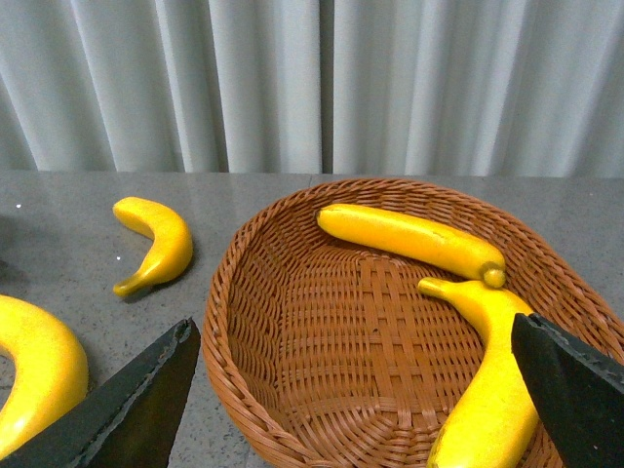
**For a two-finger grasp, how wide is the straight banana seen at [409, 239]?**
Around 0.039 meters.

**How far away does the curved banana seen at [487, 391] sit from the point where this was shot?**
Around 0.216 meters.

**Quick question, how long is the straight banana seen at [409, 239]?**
Around 0.177 meters.

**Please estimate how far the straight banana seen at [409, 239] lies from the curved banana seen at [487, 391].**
Around 0.174 meters.

